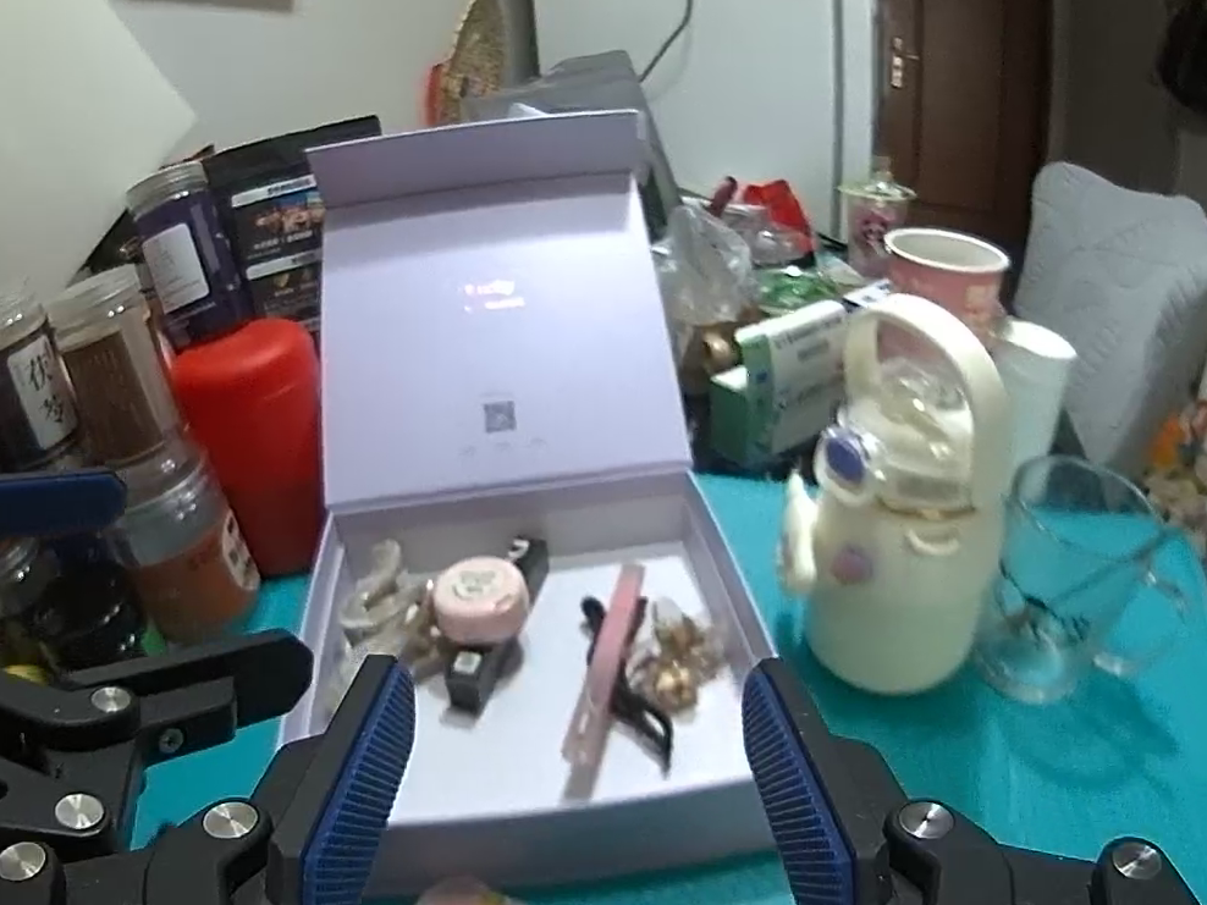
- From the camera's view, which way should the round pink compact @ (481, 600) not be slid if it is meant to get closer to the red canister sideways: left or right?
= right
- Suppose the camera faces due south. Is the round pink compact on the east or west side of the red canister?
= west
- Cropping away the lower part of the picture bit by bit, which of the red canister or the round pink compact is the last to remain?
= the red canister
